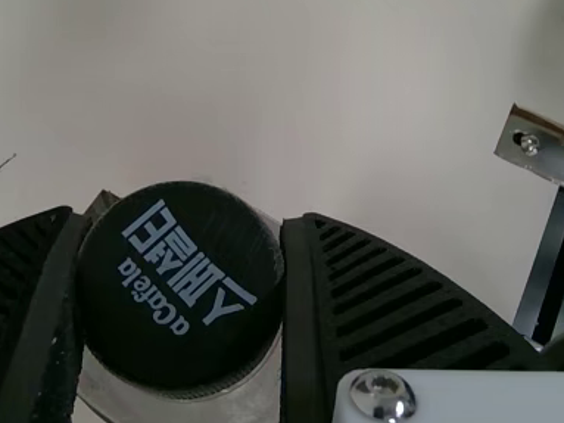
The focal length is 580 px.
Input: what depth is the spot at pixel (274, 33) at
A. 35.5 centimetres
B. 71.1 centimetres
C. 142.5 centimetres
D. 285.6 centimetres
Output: A
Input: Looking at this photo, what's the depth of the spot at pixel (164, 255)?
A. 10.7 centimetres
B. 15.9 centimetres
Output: A
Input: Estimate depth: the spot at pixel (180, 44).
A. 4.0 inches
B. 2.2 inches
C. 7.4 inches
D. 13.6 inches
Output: D
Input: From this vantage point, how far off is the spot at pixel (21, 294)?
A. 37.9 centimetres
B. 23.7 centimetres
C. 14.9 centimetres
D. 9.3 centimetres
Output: D
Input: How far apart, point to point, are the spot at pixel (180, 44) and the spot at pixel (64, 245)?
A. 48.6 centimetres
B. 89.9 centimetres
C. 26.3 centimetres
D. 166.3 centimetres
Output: C
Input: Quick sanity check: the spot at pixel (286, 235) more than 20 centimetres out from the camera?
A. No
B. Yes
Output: A
